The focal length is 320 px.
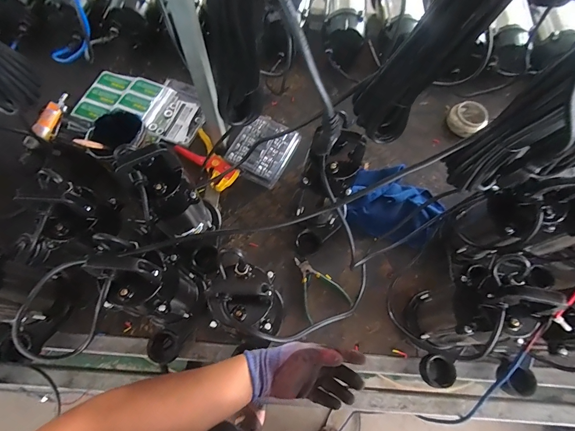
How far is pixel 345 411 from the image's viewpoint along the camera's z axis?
1289mm

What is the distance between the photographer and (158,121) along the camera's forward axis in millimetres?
807

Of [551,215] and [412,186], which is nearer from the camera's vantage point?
[551,215]

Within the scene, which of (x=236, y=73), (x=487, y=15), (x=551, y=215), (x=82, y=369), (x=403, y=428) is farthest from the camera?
(x=403, y=428)

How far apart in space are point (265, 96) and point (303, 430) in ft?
3.99

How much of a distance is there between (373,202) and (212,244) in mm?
375

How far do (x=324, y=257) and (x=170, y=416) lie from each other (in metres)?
0.41

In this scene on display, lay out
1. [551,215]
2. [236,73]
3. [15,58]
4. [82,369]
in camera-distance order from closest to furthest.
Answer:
1. [236,73]
2. [15,58]
3. [551,215]
4. [82,369]

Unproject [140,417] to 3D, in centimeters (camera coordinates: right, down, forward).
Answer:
(-17.0, 23.3, 36.8)

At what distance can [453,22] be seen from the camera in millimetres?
257

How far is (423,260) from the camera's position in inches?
28.48

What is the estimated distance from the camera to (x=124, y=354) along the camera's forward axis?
0.62 meters

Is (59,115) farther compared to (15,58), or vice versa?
(59,115)

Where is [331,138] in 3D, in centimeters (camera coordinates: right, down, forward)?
(4.0, -7.0, 28.8)

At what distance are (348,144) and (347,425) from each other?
1.18m

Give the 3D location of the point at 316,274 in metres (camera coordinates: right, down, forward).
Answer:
(0.063, 0.128, 0.691)

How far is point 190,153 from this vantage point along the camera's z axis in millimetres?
765

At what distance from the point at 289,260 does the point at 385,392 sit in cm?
31.9

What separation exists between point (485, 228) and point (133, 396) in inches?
24.76

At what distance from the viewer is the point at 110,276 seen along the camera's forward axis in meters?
0.40

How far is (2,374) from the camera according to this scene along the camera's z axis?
58.1 centimetres

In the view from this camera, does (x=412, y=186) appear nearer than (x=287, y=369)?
No

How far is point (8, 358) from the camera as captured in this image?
534 millimetres
